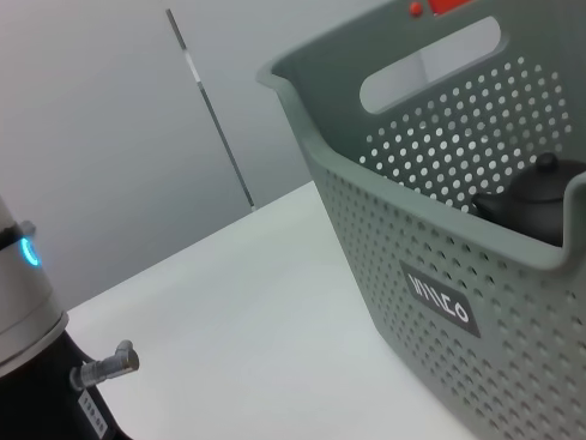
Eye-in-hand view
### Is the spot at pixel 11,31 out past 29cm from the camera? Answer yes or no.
yes

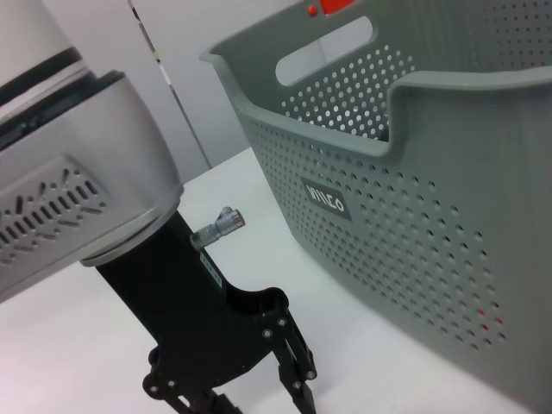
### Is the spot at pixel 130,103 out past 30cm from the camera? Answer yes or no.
no

